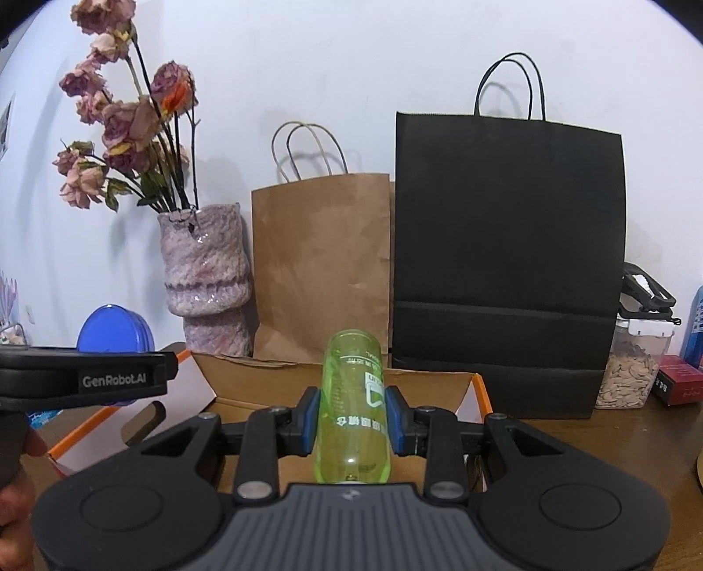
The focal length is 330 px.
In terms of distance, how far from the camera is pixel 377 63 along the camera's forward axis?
34.8 cm

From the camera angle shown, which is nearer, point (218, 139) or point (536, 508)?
point (536, 508)

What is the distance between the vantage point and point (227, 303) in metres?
0.417

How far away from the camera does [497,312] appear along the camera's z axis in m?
0.309

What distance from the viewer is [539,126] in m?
0.242

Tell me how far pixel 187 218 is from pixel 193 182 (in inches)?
5.46

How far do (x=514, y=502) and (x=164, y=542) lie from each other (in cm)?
6.2

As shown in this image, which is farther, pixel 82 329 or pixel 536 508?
pixel 82 329

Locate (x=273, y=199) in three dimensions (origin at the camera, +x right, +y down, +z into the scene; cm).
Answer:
(-10.8, -16.0, 41.2)

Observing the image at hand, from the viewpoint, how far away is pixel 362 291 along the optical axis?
38.2 cm

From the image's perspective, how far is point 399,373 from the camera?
310mm

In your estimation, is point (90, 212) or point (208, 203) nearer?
point (208, 203)

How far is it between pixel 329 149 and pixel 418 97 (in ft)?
0.473

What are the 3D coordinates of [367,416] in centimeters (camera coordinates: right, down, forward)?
(0.5, 3.5, 11.3)

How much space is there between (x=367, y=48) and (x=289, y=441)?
486 mm

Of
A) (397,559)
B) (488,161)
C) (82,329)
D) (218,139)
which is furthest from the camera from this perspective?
(218,139)

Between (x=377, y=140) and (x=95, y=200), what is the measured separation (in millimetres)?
413

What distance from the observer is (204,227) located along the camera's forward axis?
0.380 metres

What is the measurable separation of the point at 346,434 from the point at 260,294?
38.1 cm

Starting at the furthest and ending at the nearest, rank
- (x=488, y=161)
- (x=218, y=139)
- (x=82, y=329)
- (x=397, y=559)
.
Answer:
(x=218, y=139)
(x=488, y=161)
(x=82, y=329)
(x=397, y=559)

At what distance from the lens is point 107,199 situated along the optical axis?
1.133ft

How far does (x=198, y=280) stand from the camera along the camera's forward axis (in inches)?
15.44

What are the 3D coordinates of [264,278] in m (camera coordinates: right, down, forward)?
(-0.125, -0.055, 0.445)
